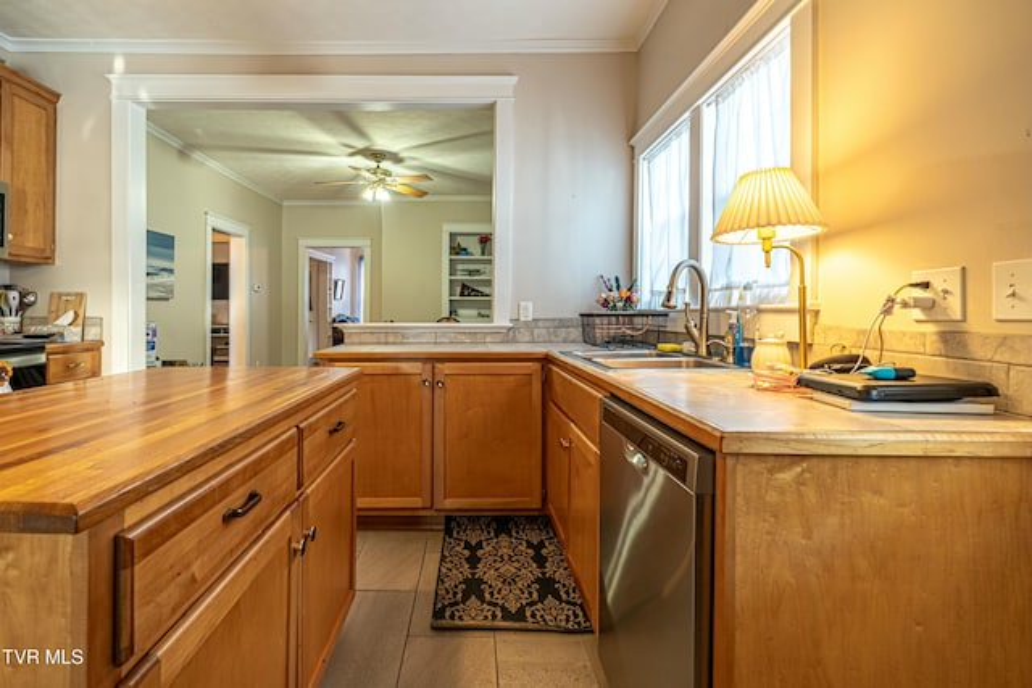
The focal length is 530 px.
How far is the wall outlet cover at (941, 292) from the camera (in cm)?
104.8
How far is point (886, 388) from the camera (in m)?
0.91
